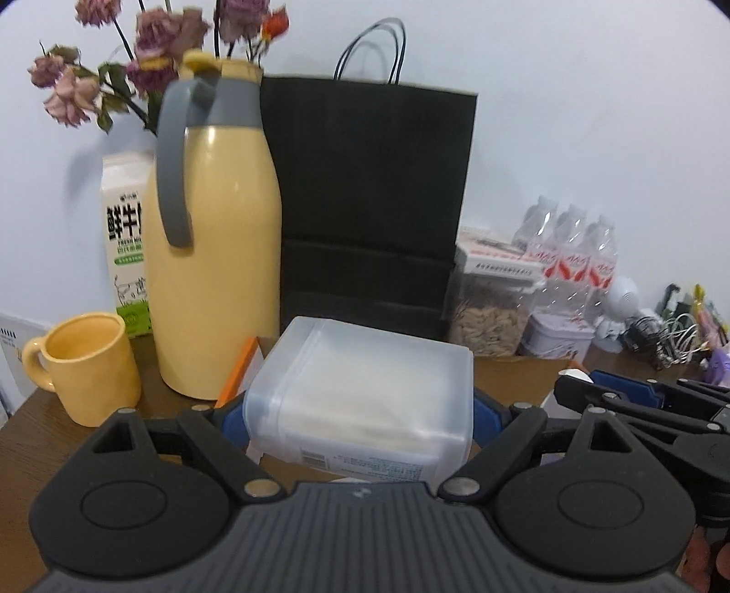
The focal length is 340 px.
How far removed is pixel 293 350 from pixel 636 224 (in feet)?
2.152

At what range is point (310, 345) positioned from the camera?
5.06 inches

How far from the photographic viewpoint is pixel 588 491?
0.049 m

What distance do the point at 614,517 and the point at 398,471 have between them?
7.1 centimetres

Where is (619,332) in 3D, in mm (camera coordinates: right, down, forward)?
(482, 52, 507)

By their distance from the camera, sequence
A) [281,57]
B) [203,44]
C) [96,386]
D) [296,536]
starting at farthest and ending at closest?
[281,57] → [203,44] → [96,386] → [296,536]

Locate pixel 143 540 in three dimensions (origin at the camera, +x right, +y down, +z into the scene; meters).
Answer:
(-0.036, 0.039, 0.037)

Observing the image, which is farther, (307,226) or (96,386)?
(307,226)

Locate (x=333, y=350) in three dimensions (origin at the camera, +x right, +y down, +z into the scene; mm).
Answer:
(-11, 17, 127)

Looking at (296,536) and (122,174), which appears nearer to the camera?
(296,536)

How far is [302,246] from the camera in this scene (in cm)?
39.4

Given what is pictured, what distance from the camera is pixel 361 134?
344 mm

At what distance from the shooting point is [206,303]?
0.856ft

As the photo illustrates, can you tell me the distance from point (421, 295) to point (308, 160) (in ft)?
0.679

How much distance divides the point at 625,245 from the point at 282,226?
59.1 centimetres

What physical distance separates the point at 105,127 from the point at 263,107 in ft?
0.650

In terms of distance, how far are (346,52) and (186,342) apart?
0.420 meters

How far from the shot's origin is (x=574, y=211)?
447mm

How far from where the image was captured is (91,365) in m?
0.214

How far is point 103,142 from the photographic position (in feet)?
1.381

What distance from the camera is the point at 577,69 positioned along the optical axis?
0.368 meters

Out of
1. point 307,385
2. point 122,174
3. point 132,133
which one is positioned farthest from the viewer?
point 132,133

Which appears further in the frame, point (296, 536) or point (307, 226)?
point (307, 226)
